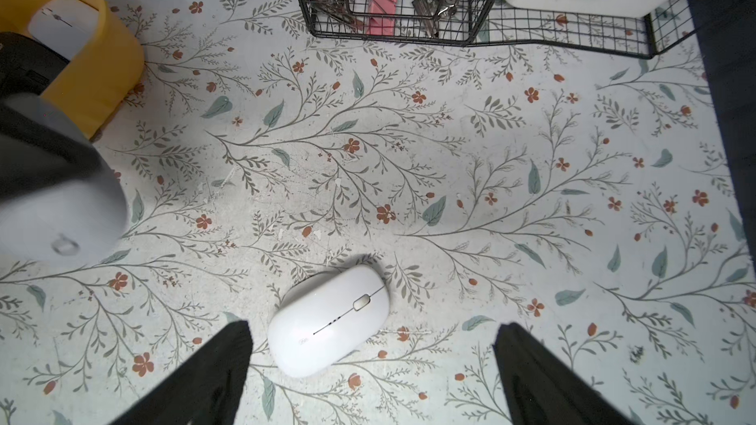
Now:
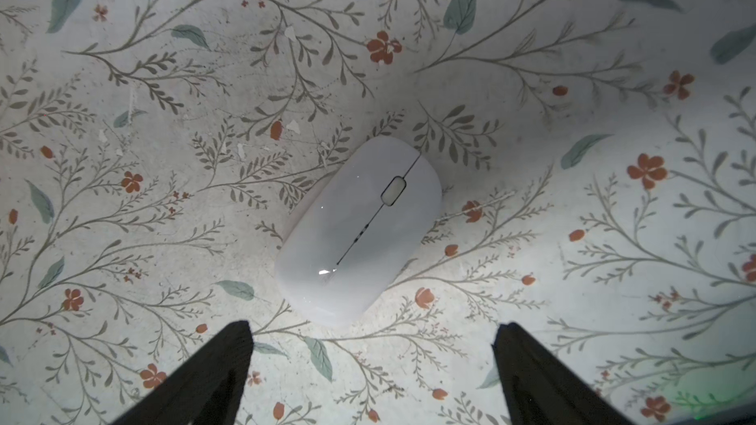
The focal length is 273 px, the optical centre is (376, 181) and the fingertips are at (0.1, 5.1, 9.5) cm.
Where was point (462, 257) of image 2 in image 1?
[387, 362]
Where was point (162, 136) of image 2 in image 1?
[237, 203]
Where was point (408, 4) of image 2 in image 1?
[407, 197]
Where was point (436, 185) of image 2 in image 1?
[386, 307]
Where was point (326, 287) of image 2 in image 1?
[298, 346]
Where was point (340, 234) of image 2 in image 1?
[321, 316]
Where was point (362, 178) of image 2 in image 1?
[346, 287]
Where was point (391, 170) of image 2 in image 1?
[364, 288]
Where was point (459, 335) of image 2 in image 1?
[367, 419]
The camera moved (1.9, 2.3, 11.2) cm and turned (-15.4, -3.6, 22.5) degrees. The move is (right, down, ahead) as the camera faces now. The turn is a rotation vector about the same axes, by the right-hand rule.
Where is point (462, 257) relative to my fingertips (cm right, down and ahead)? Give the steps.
Same point in image 1: (387, 362)
Lens distortion: small, but non-square pixels can throw off triangulation
Depth by eye ≈ 16.7 cm
Right of the camera ≈ 5.2 cm
Down from the camera ≈ 4.3 cm
Offset = (right, down, depth) − fingertips = (5.2, 4.3, 16.7) − (0.1, 5.1, 9.5) = (5.1, -0.8, 7.2) cm
Between the fingers? no
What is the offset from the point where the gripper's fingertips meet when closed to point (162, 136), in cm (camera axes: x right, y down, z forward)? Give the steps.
Same point in image 1: (237, 203)
Lens distortion: small
Without the rotation = (237, 203) rotated by (15.4, 3.6, -22.5) degrees = (263, 178)
Disparity in x = 263 − 162 = 101 px
Pixels from centre = 263 − 376 = -113 px
Depth = (focal length × move right − pixels from centre × move ahead) ÷ disparity = (273 × 1.9 − (-113) × 11.2) ÷ 101 = (518.7 − (-1265.6)) ÷ 101 = 1784.3 ÷ 101 = 17.7 cm
Right of the camera ≈ -13.9 cm
Down from the camera ≈ -2.7 cm
Offset = (right, down, depth) − fingertips = (-13.9, -2.7, 17.7) − (0.1, 5.1, 9.5) = (-14.0, -7.8, 8.2) cm
Between the fingers? no
